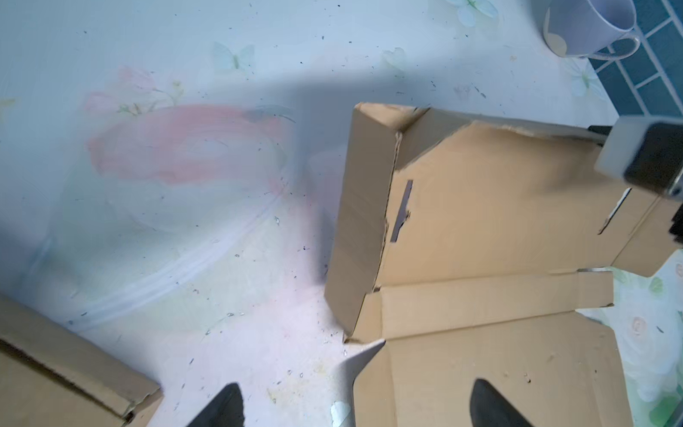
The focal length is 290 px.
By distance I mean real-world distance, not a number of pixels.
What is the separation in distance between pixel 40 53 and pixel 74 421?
0.288m

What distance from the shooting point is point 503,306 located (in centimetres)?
27.9

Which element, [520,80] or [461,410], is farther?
[520,80]

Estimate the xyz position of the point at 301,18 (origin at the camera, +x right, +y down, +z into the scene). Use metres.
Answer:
(-0.047, -0.218, 0.359)

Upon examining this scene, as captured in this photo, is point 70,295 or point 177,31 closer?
point 70,295

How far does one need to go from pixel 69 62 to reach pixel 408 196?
1.061ft

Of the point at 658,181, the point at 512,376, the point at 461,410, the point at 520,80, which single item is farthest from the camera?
the point at 520,80

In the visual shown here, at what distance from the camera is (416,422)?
230 millimetres

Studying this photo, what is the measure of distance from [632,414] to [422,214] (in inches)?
16.64

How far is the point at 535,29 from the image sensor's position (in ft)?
1.594

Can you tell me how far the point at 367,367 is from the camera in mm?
247

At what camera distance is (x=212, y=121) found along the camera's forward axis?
0.297m

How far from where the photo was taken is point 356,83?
355 millimetres

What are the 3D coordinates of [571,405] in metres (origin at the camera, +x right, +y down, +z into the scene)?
(0.248, 0.192, 0.290)

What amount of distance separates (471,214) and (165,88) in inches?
11.97

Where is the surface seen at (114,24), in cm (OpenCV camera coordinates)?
(-21.9, -17.1, 29.8)

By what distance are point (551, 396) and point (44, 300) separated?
0.462 metres

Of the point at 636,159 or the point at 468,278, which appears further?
the point at 468,278

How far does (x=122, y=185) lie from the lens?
10.28 inches

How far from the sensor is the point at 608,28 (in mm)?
408

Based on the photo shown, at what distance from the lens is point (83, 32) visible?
289 millimetres

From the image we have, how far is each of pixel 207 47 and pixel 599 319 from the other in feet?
1.878

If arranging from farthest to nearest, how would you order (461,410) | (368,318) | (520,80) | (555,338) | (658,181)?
(520,80), (555,338), (461,410), (368,318), (658,181)
